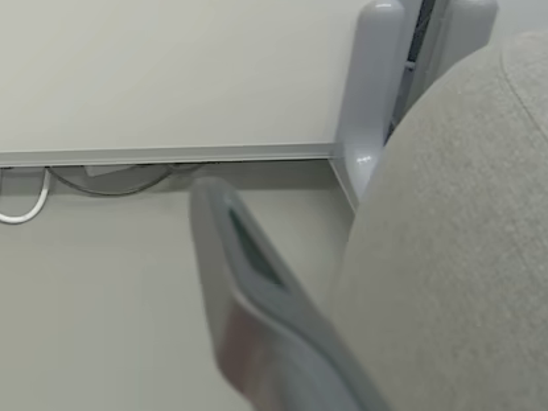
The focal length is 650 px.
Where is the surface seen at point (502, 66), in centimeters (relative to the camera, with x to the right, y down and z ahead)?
(11.0, -7.0, 36.5)

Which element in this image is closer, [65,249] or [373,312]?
[373,312]

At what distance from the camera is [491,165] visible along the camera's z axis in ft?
1.069

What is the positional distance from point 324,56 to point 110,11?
0.208 metres

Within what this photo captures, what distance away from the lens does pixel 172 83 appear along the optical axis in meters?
0.634

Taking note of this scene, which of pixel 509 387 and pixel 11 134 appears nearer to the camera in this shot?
pixel 509 387

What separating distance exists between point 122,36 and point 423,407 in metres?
0.409

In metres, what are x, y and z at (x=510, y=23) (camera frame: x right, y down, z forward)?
(0.210, -0.170, 0.672)

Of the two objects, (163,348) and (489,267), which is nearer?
(489,267)

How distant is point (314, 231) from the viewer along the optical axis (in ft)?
2.431

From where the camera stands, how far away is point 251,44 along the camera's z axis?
0.624 metres

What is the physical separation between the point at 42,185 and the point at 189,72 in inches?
9.46

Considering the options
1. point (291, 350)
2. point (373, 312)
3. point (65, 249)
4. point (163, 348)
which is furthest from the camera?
point (65, 249)

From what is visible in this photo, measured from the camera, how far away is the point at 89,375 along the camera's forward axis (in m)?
0.560

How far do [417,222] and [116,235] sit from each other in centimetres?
41.0

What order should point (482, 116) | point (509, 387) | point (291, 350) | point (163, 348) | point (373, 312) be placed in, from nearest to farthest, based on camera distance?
point (291, 350) < point (509, 387) < point (482, 116) < point (373, 312) < point (163, 348)

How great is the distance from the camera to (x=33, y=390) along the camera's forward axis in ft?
1.771

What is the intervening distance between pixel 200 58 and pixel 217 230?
0.551 meters

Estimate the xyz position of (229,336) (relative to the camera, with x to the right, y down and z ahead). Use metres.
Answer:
(-0.006, 0.017, 0.086)

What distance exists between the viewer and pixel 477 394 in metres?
0.293

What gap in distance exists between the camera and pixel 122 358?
581mm

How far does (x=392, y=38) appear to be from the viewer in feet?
2.115

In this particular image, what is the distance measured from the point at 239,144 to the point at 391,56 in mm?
167
